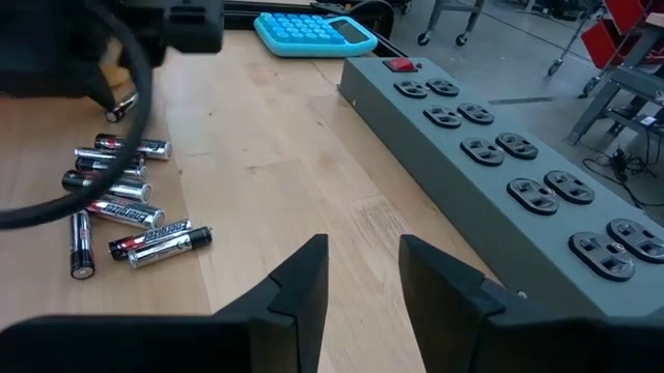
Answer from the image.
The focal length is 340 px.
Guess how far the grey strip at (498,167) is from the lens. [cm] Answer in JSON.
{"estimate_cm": 24.1}

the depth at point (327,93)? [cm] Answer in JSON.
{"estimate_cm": 37.4}

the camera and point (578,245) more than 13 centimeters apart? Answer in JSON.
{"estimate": true}

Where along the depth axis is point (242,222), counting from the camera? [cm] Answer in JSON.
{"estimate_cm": 21.6}

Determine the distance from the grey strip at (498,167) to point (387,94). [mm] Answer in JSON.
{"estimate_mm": 116}

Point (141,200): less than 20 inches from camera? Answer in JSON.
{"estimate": true}

